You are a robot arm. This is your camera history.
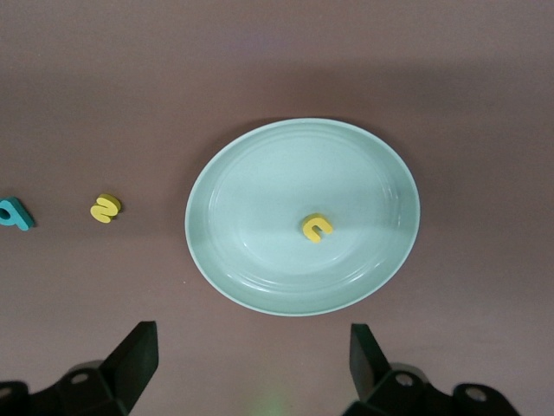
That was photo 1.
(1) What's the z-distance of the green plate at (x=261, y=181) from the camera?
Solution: 281 mm
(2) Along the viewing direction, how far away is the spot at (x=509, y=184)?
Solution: 296 mm
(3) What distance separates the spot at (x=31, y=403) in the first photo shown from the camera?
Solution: 101 mm
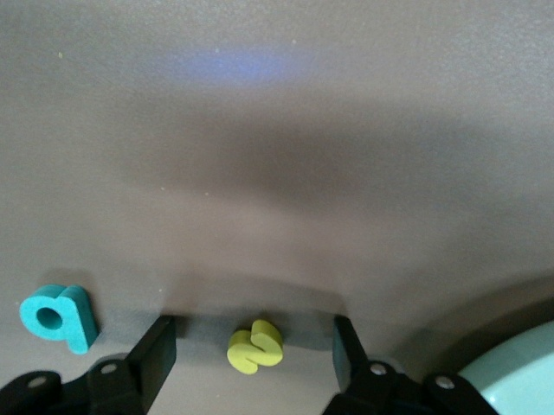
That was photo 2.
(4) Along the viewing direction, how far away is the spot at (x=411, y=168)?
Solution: 120 mm
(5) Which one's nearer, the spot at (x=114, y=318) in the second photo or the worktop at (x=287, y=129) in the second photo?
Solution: The worktop at (x=287, y=129) in the second photo
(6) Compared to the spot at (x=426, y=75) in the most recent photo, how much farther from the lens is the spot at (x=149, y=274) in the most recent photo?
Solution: 31 mm
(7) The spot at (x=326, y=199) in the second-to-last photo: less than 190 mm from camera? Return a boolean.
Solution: False
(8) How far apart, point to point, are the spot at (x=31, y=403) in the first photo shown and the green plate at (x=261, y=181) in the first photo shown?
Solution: 207 mm
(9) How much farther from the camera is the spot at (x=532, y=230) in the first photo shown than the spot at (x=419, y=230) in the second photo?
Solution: 192 mm
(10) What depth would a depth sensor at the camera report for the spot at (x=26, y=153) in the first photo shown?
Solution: 269 mm
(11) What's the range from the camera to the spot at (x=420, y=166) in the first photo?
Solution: 285 mm
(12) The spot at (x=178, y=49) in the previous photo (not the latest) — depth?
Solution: 234 mm
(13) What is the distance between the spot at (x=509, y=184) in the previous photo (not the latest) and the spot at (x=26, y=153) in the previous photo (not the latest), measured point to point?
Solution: 412 mm
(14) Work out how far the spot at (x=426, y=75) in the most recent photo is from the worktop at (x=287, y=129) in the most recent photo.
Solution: 48 mm
